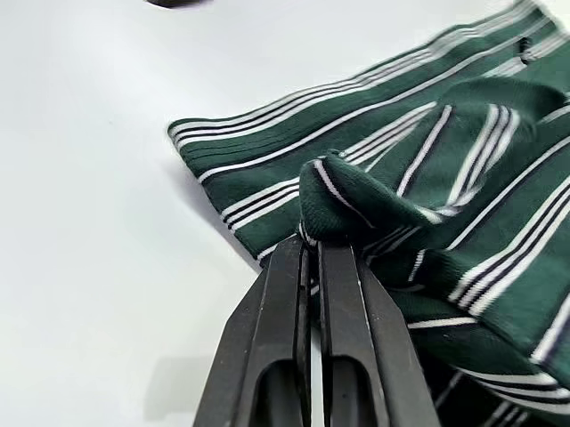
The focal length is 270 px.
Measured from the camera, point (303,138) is 14.5 centimetres away.
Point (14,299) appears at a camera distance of 10.8 centimetres.
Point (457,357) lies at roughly 8.4 centimetres from the camera.
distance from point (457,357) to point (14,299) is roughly 16.6 centimetres
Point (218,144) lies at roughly 13.5 centimetres from the camera.
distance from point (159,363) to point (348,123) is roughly 14.9 centimetres
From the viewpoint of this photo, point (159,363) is 10.7 centimetres away.
